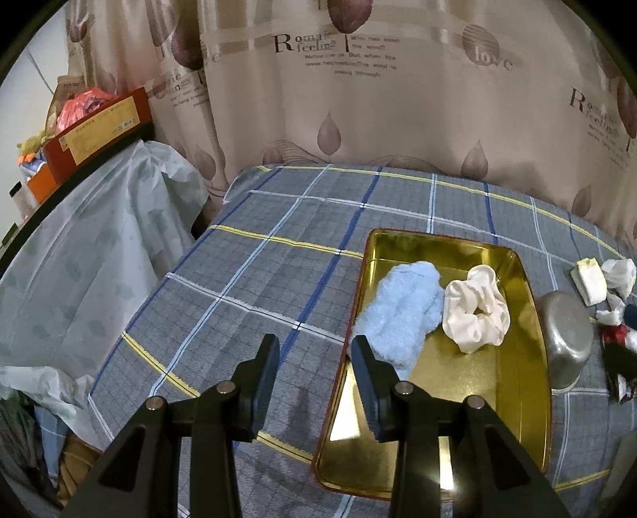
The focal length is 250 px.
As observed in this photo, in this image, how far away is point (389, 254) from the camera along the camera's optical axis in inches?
10.42

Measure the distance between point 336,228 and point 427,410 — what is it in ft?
0.941

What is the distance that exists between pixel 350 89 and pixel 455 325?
0.405 meters

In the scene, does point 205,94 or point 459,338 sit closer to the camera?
point 459,338

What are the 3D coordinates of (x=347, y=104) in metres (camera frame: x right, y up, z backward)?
(0.061, 0.311, -0.364)

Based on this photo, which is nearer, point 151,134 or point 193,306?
point 193,306

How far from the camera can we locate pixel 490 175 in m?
0.336

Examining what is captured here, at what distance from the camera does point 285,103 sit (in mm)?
413

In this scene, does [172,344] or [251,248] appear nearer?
[172,344]

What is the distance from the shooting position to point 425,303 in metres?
0.197

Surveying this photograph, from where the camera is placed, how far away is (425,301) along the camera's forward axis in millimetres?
198

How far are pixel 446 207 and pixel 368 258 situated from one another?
0.682 ft

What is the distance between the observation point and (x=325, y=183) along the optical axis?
0.418 m

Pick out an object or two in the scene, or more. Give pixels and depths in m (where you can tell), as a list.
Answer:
- red box [100, 132]
- fluffy blue cloth [402, 311]: 0.193 m
- cream scrunchie [478, 311]: 0.189 m
- gold tray [518, 399]
- plastic-draped mound [100, 239]
- patterned curtain [398, 100]: 0.317 m

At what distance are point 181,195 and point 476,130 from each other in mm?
816

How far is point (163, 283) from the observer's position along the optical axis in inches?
11.76

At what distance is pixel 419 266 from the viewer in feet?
0.732

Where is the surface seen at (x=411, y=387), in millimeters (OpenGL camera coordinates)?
(34, -39, -74)
